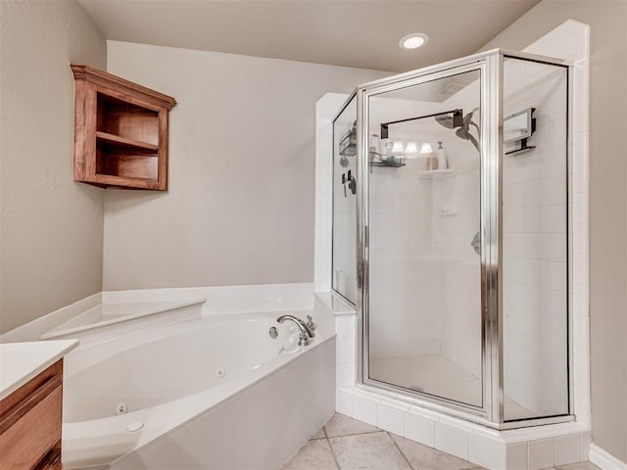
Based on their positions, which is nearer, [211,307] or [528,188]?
[528,188]

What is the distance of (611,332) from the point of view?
1.43m

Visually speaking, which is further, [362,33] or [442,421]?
[362,33]

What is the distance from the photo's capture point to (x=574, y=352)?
1577 millimetres

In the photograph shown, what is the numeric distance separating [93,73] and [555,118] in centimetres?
251

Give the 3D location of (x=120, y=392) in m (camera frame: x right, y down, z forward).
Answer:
(-0.94, 0.77, 1.59)

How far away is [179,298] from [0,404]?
5.71 feet

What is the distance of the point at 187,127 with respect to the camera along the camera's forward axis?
229 cm

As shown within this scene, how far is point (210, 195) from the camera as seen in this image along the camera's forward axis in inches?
92.1

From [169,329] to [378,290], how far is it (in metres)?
1.29

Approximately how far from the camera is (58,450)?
77 cm

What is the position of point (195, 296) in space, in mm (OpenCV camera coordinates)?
(-842, 437, 2314)

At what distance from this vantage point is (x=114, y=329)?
184 centimetres

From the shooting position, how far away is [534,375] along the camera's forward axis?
1710 millimetres

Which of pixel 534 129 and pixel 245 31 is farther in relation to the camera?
pixel 245 31

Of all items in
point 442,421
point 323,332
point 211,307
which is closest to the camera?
point 442,421

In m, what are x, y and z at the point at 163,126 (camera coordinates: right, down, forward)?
(-1.02, -0.73, 2.20)

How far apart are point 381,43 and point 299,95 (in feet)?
2.21

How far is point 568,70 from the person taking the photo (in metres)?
1.59

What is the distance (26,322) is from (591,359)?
262 centimetres

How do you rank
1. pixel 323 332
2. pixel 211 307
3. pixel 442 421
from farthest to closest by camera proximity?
1. pixel 211 307
2. pixel 323 332
3. pixel 442 421

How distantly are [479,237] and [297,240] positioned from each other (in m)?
1.28

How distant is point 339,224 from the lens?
7.80 ft
